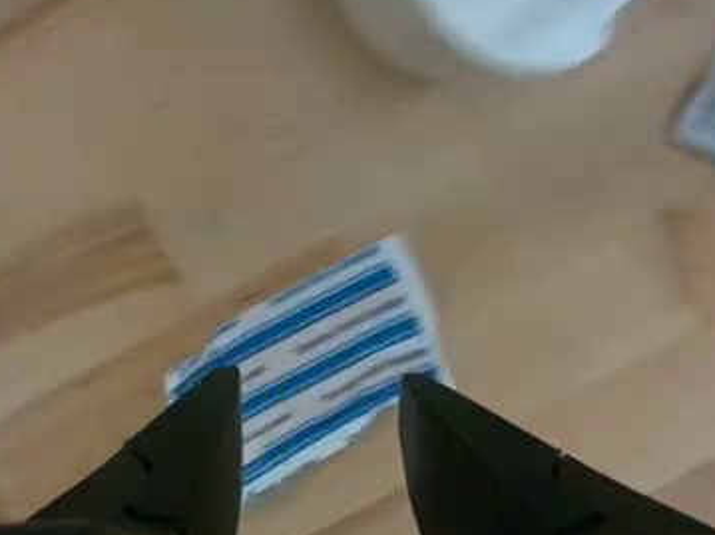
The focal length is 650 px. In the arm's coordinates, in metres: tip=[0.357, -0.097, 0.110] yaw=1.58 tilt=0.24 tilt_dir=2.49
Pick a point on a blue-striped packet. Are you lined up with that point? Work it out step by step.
Blue-striped packet: pixel (325, 347)
Spot straight below the gripper: (259, 299)
Offset right in the image ≈ 0.021 m
Offset up in the image ≈ -0.015 m
Image right, in the arm's axes = (cos(yaw), sin(yaw)) = (cos(1.58), sin(1.58)) = (-0.009, 1.000)
Image up, in the arm's axes = (-sin(yaw), cos(yaw)) = (-1.000, -0.009)
Move = offset right · image right + offset up · image up = 0.021 · (-0.009, 1.000) + (-0.015) · (-1.000, -0.009) = (0.015, 0.021) m
Target = tip + move = (0.357, -0.097) + (0.015, 0.021) = (0.372, -0.076) m
Length of the move = √(0.015² + 0.021²) = 0.026 m
Lined up (within 0.02 m)? 0.026 ≥ 0.02, so no
